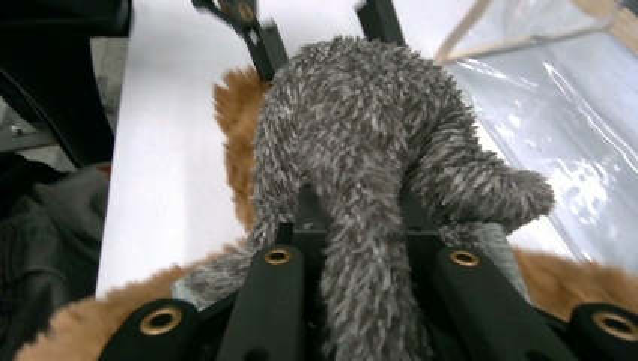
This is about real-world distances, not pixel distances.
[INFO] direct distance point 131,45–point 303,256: 375 mm
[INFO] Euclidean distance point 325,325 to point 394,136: 53 mm
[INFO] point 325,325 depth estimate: 66 mm
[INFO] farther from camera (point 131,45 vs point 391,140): point 131,45
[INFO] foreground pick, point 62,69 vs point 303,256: point 303,256
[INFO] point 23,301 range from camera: 251 mm
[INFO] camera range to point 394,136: 92 mm
